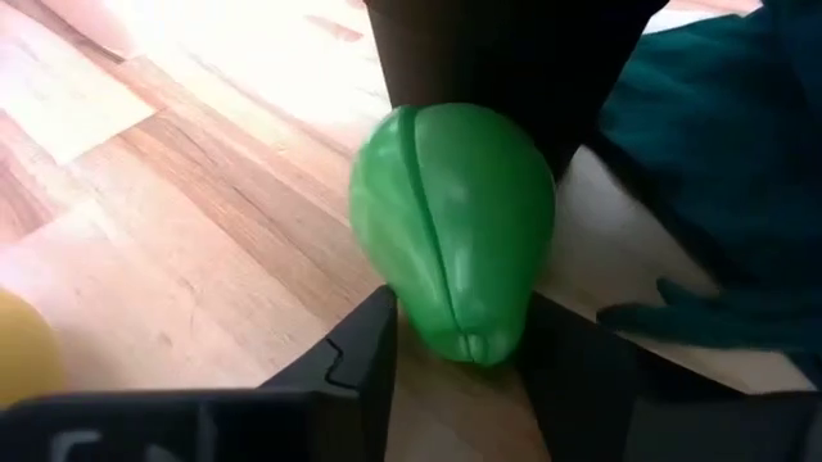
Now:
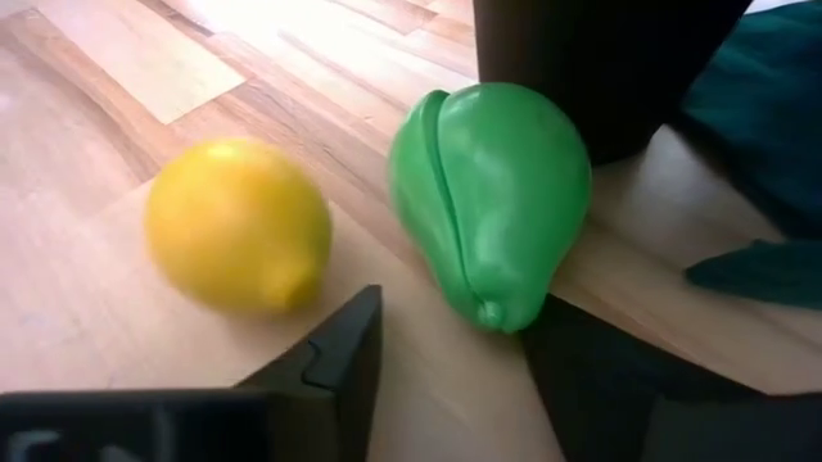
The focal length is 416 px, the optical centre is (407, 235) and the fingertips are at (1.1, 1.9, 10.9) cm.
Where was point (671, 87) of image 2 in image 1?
[588, 106]
